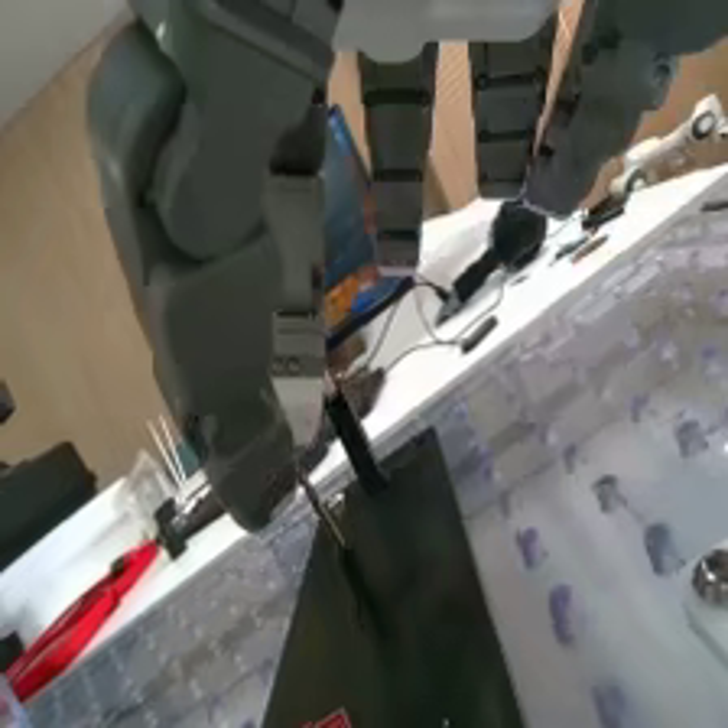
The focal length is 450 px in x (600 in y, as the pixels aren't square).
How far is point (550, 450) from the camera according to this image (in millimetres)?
163

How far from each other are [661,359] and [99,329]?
316.4 centimetres

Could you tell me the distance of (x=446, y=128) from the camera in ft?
7.66

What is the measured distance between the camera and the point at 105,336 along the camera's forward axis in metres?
2.77

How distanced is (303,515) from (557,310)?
1.351ft

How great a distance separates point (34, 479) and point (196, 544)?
2.034 ft

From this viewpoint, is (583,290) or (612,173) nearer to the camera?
(583,290)

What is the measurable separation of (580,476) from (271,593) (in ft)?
0.50

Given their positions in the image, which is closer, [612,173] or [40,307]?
[612,173]

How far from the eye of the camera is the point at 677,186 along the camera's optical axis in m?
0.61

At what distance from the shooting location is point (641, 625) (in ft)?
0.29

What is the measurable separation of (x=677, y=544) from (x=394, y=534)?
0.09m

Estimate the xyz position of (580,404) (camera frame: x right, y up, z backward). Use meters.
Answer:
(0.084, -0.013, -0.176)

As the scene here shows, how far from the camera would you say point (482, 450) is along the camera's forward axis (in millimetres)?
198

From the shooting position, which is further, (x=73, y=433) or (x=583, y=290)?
(x=73, y=433)

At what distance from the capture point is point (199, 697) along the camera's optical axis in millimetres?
183

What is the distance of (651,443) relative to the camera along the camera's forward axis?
0.432ft

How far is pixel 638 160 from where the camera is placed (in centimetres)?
213.2

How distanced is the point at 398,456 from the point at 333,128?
2.598ft

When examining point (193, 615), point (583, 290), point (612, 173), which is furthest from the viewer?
point (612, 173)

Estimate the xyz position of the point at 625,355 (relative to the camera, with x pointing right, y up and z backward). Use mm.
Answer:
(107, 2, -184)

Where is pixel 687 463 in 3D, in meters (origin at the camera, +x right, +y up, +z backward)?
(0.084, -0.020, -0.117)

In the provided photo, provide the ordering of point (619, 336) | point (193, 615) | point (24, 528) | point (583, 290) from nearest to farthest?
1. point (619, 336)
2. point (193, 615)
3. point (583, 290)
4. point (24, 528)
